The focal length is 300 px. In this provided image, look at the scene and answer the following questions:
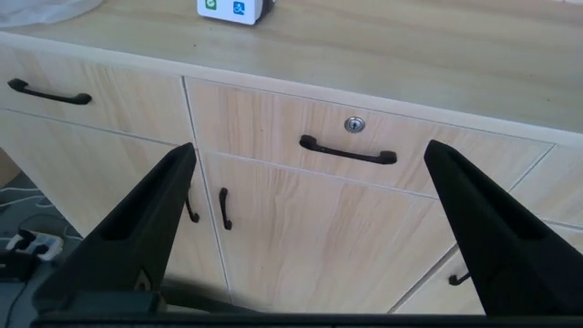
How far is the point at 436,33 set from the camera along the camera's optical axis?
1.557ft

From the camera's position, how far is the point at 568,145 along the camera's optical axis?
345 millimetres

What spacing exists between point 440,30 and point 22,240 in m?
1.531

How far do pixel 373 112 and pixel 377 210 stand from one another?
8.09 inches

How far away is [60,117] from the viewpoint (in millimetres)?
496

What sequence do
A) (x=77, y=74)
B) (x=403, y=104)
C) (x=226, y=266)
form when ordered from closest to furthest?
(x=403, y=104)
(x=77, y=74)
(x=226, y=266)

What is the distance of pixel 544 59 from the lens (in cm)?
44.5

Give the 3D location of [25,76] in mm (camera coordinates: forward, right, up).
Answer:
(444, -393, 129)

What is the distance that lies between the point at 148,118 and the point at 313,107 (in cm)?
25.7

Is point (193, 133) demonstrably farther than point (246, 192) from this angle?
No

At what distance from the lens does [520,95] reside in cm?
37.7

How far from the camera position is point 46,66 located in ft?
1.369

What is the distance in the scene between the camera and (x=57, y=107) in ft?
1.578

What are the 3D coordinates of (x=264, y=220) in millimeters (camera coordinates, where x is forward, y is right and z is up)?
(606, -50, -114)

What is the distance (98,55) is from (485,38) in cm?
57.1

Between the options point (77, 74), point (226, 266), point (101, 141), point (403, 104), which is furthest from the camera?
point (226, 266)

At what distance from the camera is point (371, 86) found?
1.200 feet

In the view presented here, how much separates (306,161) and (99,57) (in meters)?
0.311

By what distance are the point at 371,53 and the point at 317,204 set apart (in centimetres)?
26.0

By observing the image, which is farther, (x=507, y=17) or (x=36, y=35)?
(x=507, y=17)

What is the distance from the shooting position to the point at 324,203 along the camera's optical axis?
522mm

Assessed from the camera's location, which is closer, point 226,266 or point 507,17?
point 507,17

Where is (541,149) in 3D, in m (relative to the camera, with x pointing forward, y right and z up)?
(0.357, 0.304, 0.017)
